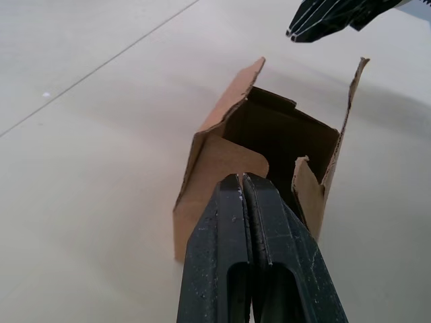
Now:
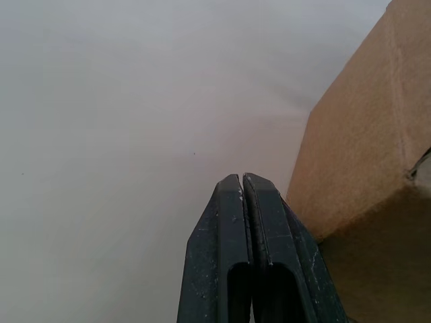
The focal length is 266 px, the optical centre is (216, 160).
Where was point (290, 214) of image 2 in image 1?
on the gripper
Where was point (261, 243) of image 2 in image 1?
on the gripper
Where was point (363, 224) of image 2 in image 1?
on the gripper
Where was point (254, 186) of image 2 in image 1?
on the gripper
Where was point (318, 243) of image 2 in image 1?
on the gripper
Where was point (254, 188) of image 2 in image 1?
on the gripper
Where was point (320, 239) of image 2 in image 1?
on the gripper
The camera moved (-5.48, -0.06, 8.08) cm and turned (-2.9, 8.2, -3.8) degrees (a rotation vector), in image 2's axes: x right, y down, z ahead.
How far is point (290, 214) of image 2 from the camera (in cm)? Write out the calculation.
Match in image 1: it moves with the camera, so can't triangulate
Depth ≈ 6.8 cm
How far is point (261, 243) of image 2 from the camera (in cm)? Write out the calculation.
Match in image 1: it moves with the camera, so can't triangulate
Depth ≈ 6.2 cm
